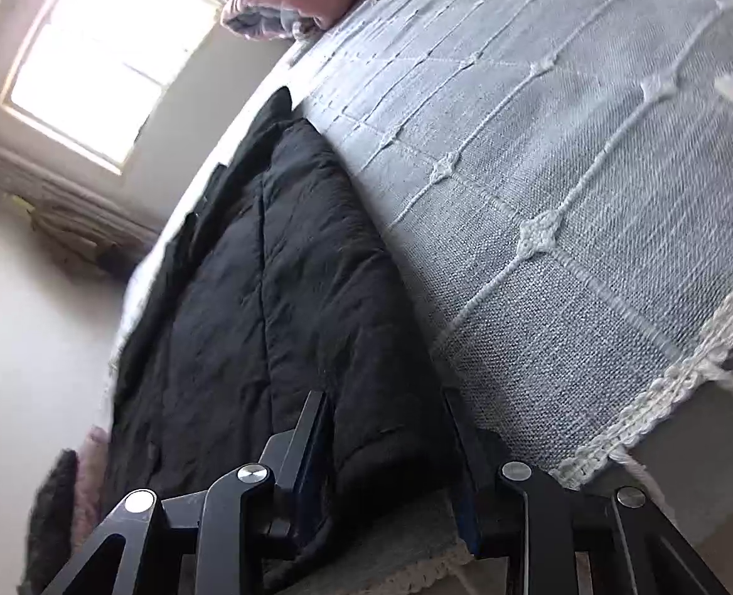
**Question:** Where in the image do you see a bed, and how far from the camera (in centimetres)? Don't guess: give none if it isn't shown.
**Answer:** (551, 133), 12.8 centimetres

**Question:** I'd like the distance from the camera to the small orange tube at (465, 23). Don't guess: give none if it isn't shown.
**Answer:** none

**Question:** Can you tell how far the point at (693, 281) is from the camera?
**Answer:** 6.8 centimetres

**Question:** Checking: how far is the point at (560, 51) from my camera right now?
**Answer:** 14.2 centimetres

